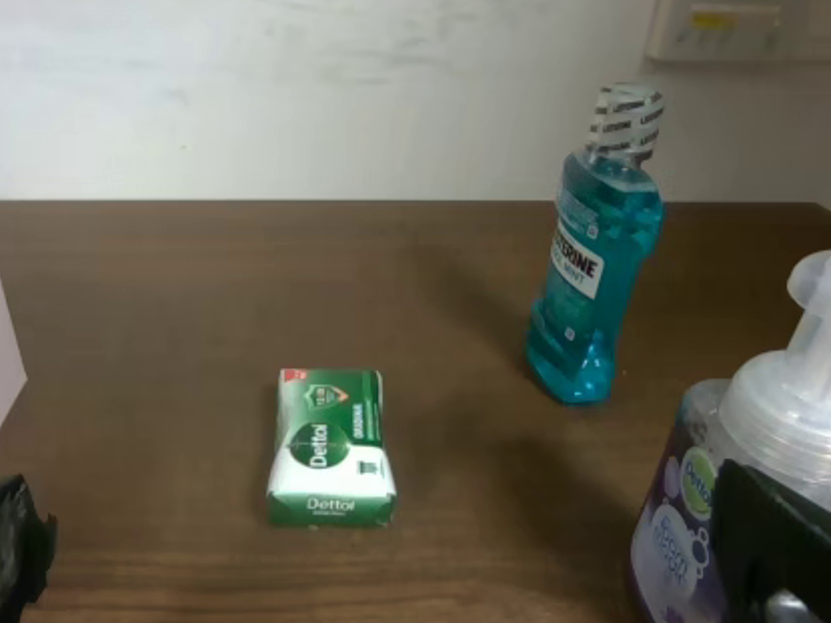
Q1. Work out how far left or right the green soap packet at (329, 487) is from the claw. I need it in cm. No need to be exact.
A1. left by 1 centimetre

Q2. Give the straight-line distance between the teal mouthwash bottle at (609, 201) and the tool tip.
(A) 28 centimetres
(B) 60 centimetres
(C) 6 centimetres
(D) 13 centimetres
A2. (A)

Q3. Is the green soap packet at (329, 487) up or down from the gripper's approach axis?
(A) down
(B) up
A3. (A)

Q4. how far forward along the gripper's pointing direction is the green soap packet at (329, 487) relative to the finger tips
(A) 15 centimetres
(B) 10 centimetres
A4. (A)

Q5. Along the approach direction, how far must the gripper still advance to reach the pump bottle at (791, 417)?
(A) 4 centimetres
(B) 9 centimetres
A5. (B)

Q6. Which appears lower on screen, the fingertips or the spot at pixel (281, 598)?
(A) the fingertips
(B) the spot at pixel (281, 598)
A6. (B)

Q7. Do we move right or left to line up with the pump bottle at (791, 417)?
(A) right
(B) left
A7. (A)

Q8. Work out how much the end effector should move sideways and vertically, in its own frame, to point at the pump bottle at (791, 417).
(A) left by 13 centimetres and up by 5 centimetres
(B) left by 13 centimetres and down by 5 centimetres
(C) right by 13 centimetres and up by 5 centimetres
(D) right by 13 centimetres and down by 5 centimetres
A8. (D)

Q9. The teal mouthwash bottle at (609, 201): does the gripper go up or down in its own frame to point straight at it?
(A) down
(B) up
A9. (A)

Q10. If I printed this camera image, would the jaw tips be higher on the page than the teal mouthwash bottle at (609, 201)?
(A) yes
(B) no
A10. (B)

